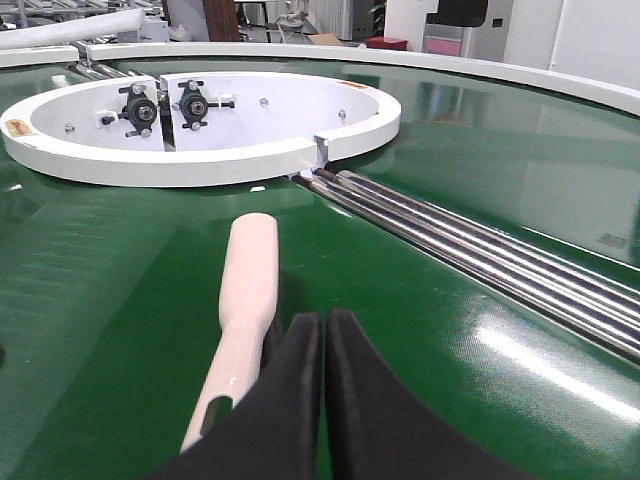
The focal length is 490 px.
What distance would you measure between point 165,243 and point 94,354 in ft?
0.520

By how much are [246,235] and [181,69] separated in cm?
116.9

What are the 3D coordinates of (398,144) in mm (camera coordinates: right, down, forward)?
(130, -132, 821)

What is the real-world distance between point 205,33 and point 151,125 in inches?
46.97

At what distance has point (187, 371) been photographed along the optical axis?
33.1 centimetres

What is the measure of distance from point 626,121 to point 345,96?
54.8cm

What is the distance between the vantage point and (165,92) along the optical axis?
1.057 m

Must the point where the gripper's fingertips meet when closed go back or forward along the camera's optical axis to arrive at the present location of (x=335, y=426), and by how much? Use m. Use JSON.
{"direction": "back", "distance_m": 0.022}

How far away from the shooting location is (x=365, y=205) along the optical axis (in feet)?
1.916

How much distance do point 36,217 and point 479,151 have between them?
62.0 centimetres

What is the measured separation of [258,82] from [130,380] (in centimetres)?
90.0

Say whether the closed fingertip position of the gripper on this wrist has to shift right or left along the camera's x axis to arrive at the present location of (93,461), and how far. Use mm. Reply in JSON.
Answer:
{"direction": "left", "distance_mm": 123}

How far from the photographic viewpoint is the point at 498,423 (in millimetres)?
298

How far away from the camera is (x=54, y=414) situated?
29.8 cm

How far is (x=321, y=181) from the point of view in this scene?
0.645m

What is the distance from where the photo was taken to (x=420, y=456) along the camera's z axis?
0.062 m

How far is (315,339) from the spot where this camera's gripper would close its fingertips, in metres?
0.019

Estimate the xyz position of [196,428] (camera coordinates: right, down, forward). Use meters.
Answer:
(-0.047, 0.078, 0.189)

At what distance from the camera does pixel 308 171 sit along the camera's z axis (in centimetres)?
66.2

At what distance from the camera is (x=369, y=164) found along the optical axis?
0.730 meters

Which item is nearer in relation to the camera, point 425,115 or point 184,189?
point 184,189

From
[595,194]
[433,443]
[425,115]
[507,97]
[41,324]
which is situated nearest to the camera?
[433,443]

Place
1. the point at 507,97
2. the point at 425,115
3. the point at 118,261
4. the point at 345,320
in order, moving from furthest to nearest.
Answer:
the point at 507,97 > the point at 425,115 > the point at 118,261 > the point at 345,320

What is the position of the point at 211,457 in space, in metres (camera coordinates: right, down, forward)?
(-0.014, 0.030, 0.063)

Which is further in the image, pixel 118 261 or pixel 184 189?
pixel 184 189

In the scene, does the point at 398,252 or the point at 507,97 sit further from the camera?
the point at 507,97

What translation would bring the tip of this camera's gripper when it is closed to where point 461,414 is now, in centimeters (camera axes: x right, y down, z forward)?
(8.6, 8.7, 18.4)
